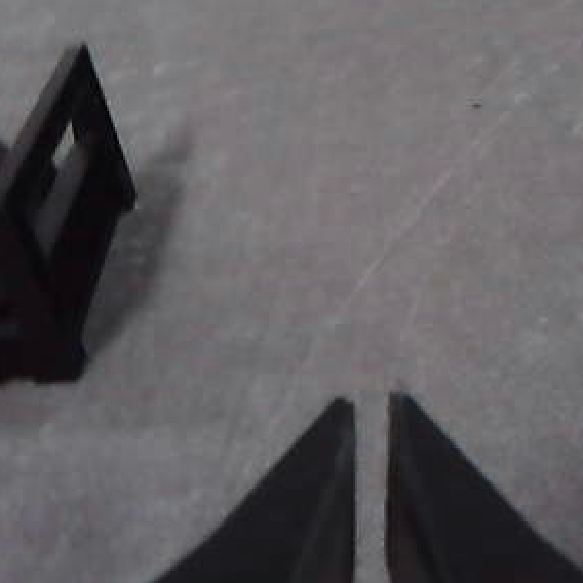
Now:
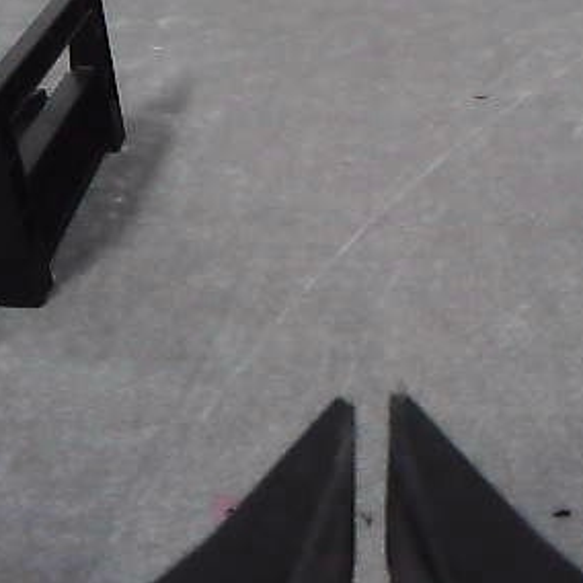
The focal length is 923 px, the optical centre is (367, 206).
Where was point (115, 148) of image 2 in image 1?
[129, 208]
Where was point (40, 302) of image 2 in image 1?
[76, 375]
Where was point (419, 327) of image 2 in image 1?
[444, 354]
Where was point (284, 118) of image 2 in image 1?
[287, 153]
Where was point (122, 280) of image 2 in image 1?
[151, 342]
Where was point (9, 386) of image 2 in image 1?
[58, 466]
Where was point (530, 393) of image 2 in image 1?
[559, 409]
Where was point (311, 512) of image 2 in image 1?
on the gripper
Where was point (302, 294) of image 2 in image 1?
[327, 335]
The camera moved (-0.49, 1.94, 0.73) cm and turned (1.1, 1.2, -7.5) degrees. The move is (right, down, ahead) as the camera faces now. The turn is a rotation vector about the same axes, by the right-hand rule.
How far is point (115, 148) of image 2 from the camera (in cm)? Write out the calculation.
In image 1: (129, 208)
Lens distortion: small
With the camera's turn undone = (129, 208) rotated by (-1.1, -1.2, 7.5) degrees = (109, 193)
Shift in y = 193 - 148 = 45 px
Pixels from centre = 193 - 206 = -13 px
Depth = (focal length * move down - pixels from centre * move ahead) / shift = (923 * 1.94 - (-13) * 0.73) / 45 = (1790.62 - (-9.49)) / 45 = 1800.11 / 45 = 40.0 cm
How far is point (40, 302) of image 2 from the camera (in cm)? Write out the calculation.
In image 1: (76, 375)
Lens distortion: small
With the camera's turn undone = (76, 375) rotated by (-1.1, -1.2, 7.5) degrees = (33, 353)
Shift in y = 353 - 302 = 51 px
Pixels from centre = 353 - 206 = 147 px
Depth = (focal length * move down - pixels from centre * move ahead) / shift = (923 * 1.94 - 147 * 0.73) / 51 = (1790.62 - 107.31) / 51 = 1683.31 / 51 = 33.0 cm
